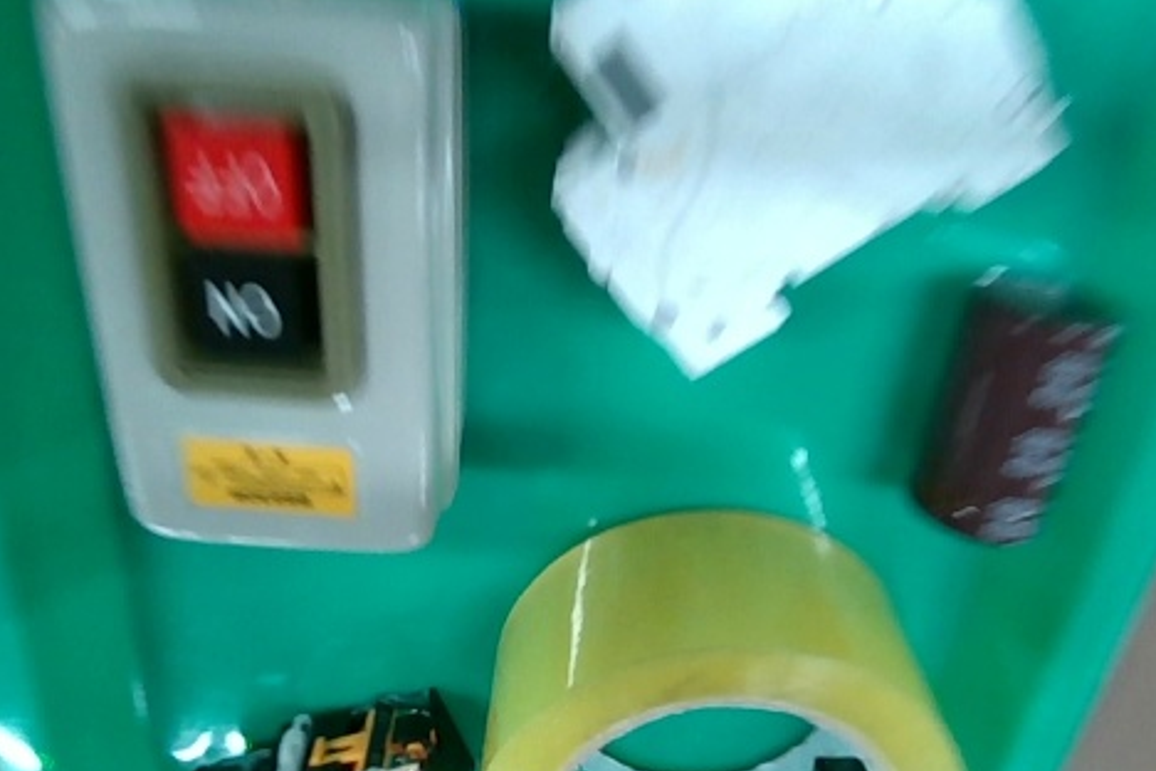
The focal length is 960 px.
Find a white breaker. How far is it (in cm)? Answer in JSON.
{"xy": [786, 127], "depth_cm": 15.7}
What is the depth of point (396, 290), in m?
0.16
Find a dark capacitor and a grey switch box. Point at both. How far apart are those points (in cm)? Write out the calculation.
Dark capacitor: at (1013, 408), depth ≈ 18.9 cm
Grey switch box: at (255, 258), depth ≈ 15.2 cm
Gap in the image plane ≈ 13.9 cm
Depth gap = 18.9 - 15.2 = 3.7 cm
Distance = √(gap in the image plane² + depth gap²) = √(13.9² + 3.7²) = 14.4 cm
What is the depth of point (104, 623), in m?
0.24
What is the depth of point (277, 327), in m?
0.16
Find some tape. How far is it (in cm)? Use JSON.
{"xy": [727, 767], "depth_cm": 27.5}
